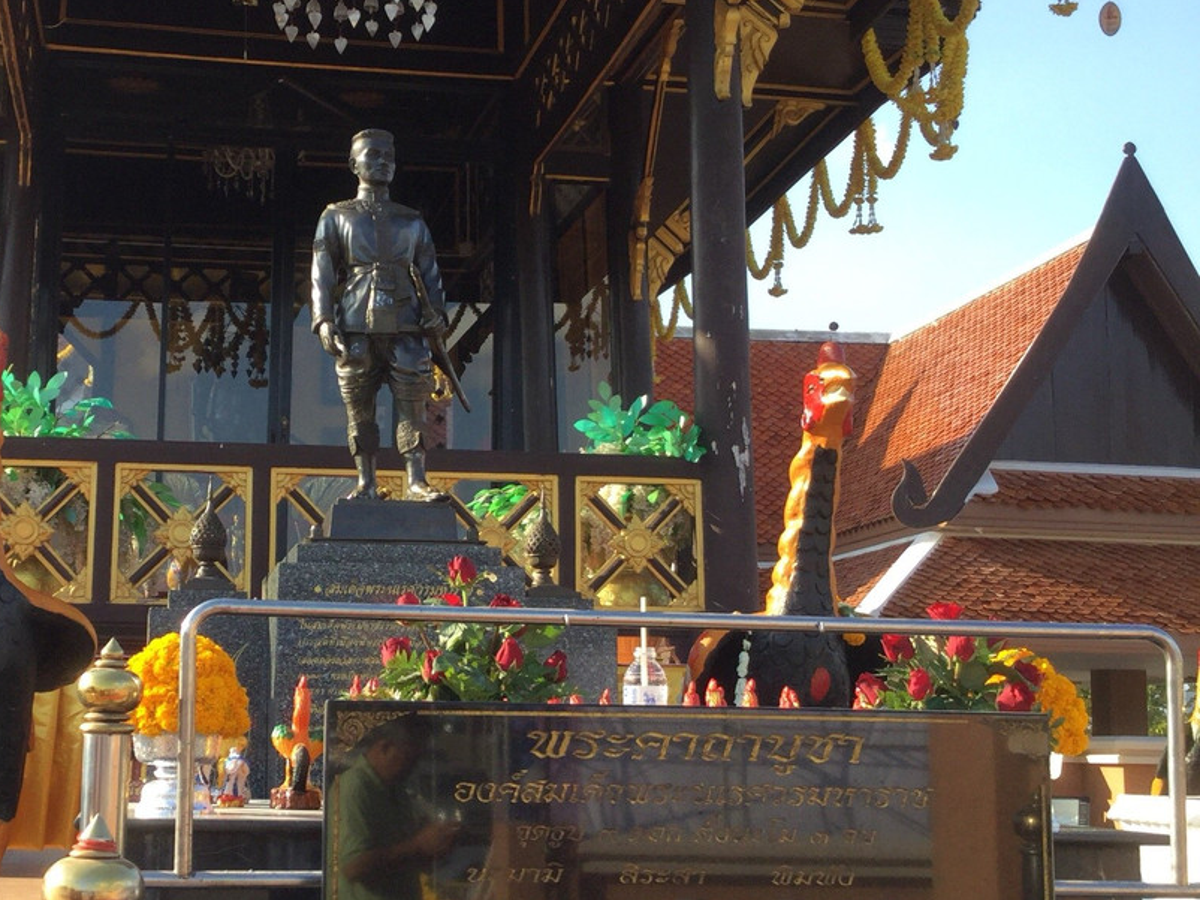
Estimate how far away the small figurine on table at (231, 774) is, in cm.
604.7
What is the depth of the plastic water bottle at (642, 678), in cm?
683.2
